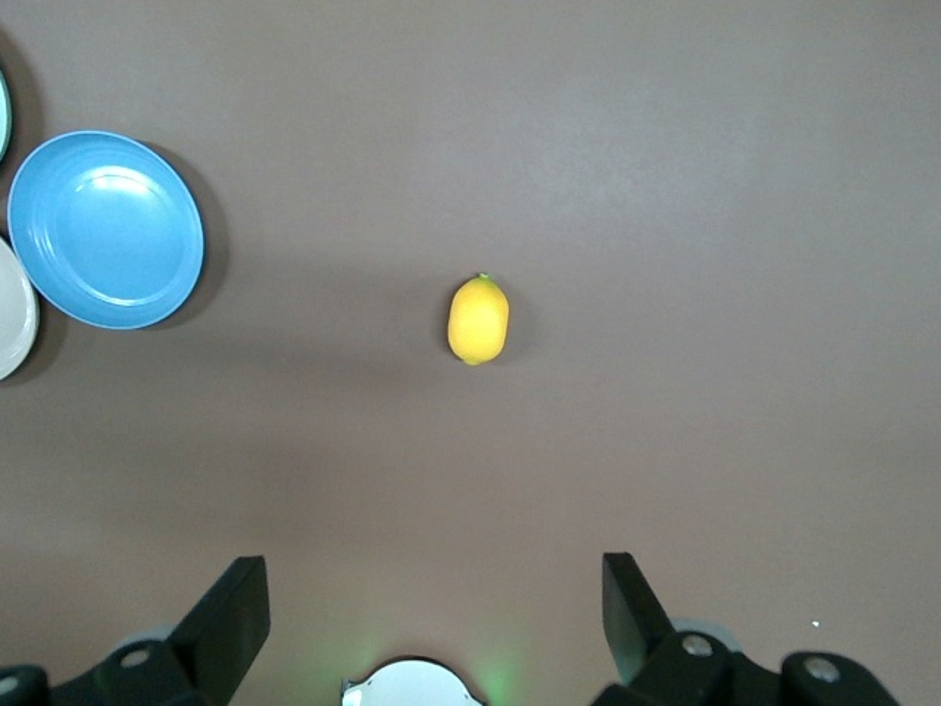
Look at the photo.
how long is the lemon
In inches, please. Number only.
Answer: 3.5
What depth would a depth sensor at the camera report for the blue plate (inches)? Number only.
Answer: 23.4
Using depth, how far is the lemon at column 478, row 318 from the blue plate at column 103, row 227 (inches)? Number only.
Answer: 16.1
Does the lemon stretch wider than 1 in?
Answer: Yes
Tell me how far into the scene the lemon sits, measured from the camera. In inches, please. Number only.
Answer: 21.8
